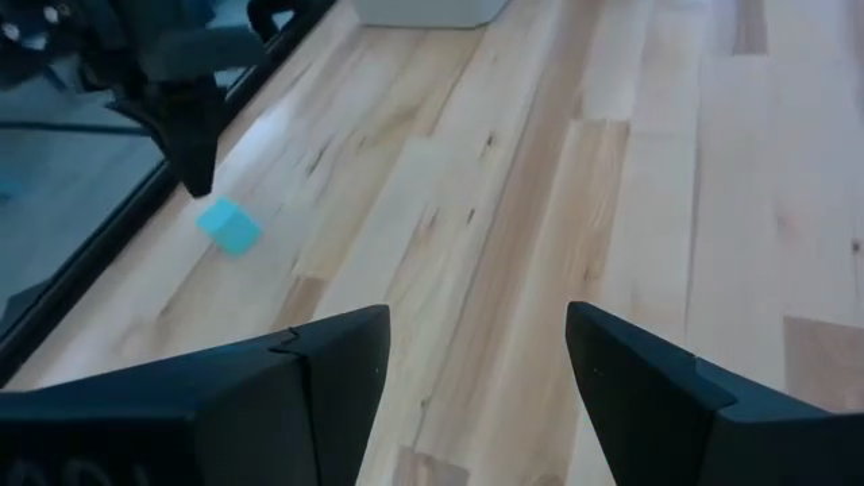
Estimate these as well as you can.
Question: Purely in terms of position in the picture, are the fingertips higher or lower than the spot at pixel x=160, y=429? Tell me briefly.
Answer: The fingertips are higher in the picture.

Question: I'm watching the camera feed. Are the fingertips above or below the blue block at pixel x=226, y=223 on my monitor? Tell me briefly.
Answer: In the image, the fingertips are below the blue block at pixel x=226, y=223.

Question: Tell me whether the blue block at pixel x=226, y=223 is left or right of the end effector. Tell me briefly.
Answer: Left, judging by the image.

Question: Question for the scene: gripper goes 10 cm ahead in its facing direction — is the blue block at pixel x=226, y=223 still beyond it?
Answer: Yes.

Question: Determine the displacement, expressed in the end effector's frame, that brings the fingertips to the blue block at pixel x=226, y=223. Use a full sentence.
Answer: It's 17.1 cm to the left, 4.1 cm down and 22.1 cm forward in the gripper's frame.

